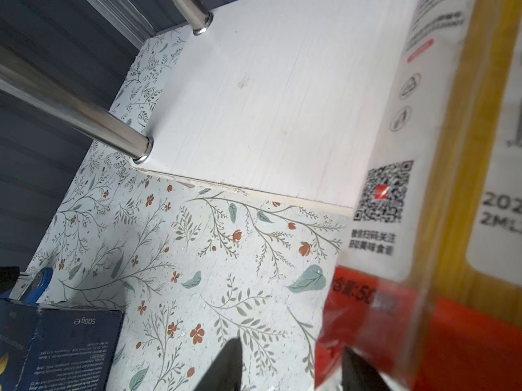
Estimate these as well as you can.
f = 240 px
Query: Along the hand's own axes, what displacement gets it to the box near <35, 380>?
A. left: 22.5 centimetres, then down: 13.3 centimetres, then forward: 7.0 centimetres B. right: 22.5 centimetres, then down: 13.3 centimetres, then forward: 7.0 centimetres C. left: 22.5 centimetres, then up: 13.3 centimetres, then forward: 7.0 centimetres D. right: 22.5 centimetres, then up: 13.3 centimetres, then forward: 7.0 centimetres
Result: A
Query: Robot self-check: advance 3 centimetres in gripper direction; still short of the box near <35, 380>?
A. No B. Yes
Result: B
